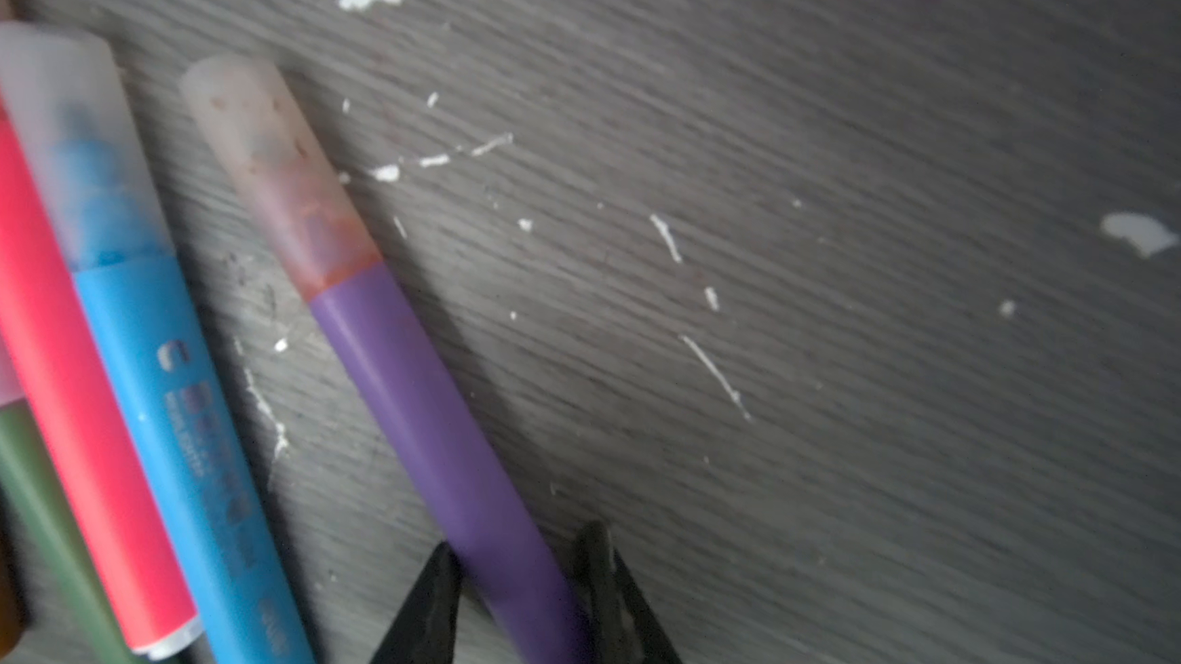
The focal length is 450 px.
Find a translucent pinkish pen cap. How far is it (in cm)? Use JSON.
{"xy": [241, 103], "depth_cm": 7.2}
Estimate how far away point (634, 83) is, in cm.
7.7
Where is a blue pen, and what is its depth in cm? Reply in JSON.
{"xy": [51, 66], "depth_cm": 7.4}
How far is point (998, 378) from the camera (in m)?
0.083
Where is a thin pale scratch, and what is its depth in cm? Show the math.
Location: (685, 338)
Edges: (684, 334), (752, 418)
Size in pixels = sqrt((752 - 684)**2 + (418 - 334)**2) = 108 px
Actual size ~ 2.1 cm
Distance from the camera = focal length * actual size / size in pixels = 450 * 2.1 / 108 = 8.8 cm
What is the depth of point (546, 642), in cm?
8.4
